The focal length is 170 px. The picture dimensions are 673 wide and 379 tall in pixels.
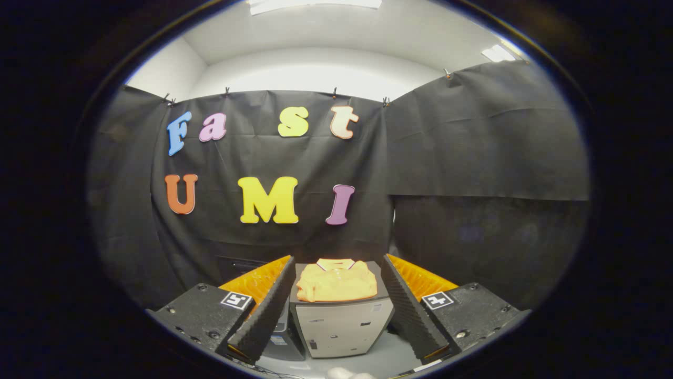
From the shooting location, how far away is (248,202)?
890mm

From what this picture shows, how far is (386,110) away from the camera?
1.053m

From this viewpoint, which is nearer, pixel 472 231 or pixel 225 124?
pixel 472 231

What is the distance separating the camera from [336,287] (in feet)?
1.642

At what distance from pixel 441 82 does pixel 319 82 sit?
827 mm

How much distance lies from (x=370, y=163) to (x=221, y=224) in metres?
1.068

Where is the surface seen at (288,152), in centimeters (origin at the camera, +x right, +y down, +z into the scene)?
(-31.0, -26.1, 94.9)

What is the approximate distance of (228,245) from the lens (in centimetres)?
86.7

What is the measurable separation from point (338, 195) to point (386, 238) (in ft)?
1.417

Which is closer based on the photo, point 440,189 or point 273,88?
point 440,189

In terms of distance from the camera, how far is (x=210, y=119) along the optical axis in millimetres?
788

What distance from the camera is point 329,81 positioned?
989 mm

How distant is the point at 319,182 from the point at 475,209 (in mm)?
840

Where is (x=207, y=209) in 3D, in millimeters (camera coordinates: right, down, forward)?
(-860, 132, 827)

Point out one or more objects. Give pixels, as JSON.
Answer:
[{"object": "washing machine", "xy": [342, 326]}]

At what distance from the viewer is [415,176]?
830 mm

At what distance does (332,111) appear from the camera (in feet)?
3.292

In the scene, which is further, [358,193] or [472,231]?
[358,193]
